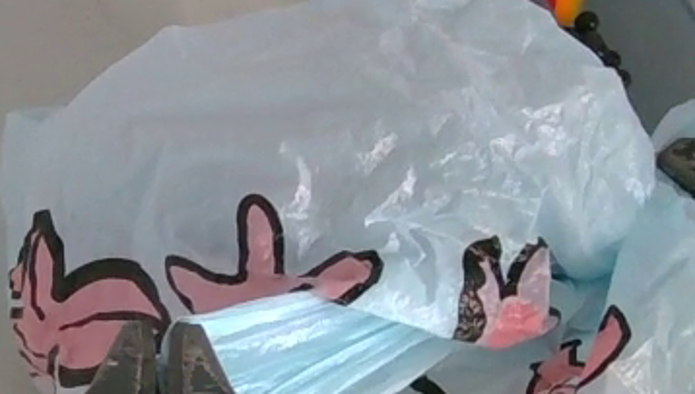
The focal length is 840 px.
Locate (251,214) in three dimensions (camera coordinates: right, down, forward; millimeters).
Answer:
(-22, 4, 185)

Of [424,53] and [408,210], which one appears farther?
[424,53]

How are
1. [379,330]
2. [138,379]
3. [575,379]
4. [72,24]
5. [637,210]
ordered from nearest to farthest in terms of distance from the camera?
[138,379] → [379,330] → [575,379] → [637,210] → [72,24]

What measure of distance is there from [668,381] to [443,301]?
6.5 centimetres

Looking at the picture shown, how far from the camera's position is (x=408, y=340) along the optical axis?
0.19m

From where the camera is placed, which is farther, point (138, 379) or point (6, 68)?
point (6, 68)

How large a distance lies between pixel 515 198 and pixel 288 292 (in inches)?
2.56

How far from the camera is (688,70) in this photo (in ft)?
2.41

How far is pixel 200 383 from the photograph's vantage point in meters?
0.11

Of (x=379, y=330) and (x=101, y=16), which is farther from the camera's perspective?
(x=101, y=16)

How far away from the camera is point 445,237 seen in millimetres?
197

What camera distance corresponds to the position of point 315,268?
0.18 metres

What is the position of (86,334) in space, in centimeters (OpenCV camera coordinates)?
(-6.2, 3.3, 19.1)

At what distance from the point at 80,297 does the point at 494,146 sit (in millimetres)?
105

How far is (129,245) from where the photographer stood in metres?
0.19

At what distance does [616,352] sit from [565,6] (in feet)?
1.69

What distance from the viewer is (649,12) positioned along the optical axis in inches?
29.66

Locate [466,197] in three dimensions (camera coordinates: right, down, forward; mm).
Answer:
(26, 0, 202)

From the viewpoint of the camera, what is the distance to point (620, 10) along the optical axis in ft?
2.51

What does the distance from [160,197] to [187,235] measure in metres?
0.01

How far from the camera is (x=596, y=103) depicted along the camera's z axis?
22.8 cm

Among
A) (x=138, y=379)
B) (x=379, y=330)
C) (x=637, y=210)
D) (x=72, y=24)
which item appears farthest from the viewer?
(x=72, y=24)

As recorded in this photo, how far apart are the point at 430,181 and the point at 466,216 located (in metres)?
0.01
